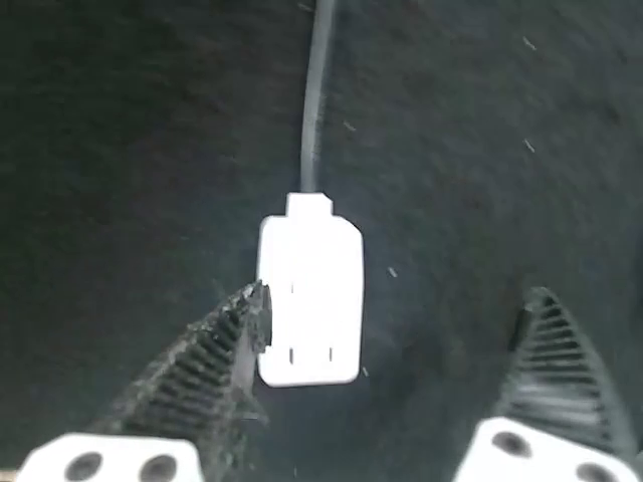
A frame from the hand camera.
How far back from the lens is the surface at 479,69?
Roughly 0.143 m

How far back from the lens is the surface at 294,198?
Roughly 0.139 m

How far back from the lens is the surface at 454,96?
Roughly 0.144 m

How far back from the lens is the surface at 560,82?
Roughly 0.149 m

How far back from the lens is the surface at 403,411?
Roughly 0.168 m

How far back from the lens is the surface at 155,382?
Roughly 0.090 m

